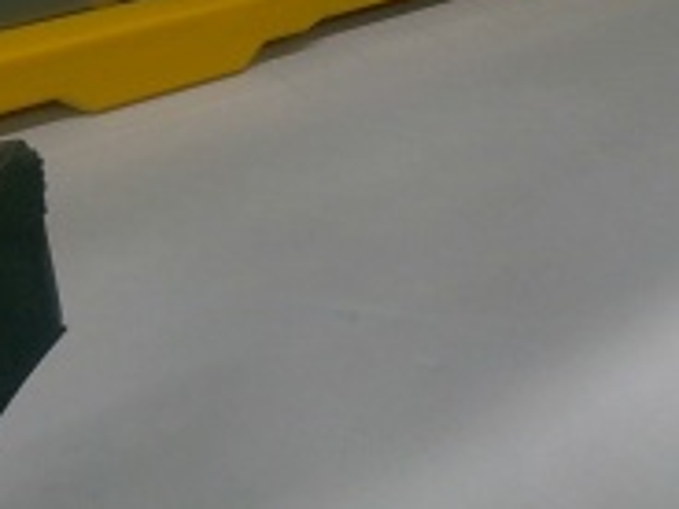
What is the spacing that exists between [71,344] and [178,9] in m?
0.111

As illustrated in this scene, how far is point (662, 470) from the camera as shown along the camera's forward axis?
0.152 meters

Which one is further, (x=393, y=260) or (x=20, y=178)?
(x=393, y=260)

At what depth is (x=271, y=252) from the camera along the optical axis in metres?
0.199

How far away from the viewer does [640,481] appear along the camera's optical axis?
0.494 ft

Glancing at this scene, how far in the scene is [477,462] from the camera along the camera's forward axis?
0.155 metres

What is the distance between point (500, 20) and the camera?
0.292 meters

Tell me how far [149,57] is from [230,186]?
0.172ft

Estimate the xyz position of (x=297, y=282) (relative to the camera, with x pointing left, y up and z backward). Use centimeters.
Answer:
(1.0, -0.6, -19.1)

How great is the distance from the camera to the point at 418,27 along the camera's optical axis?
0.942ft

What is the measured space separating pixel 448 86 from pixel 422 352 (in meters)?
0.114

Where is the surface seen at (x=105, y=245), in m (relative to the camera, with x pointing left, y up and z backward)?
(0.056, 0.002, -0.201)

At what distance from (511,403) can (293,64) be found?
5.82 inches

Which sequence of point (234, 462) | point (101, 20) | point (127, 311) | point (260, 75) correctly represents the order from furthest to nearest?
point (260, 75) > point (101, 20) > point (127, 311) > point (234, 462)

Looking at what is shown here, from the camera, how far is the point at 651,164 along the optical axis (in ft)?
0.745

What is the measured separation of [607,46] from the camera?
28.0 centimetres

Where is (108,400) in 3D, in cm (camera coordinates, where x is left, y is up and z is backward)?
(4.6, -2.9, -16.7)

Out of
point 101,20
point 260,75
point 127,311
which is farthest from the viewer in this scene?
point 260,75

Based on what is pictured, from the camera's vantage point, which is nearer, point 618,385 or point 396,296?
point 618,385

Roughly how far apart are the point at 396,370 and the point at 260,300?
0.121ft

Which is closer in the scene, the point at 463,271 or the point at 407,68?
the point at 463,271

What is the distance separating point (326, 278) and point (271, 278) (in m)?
0.013

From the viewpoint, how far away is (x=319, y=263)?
0.196 m
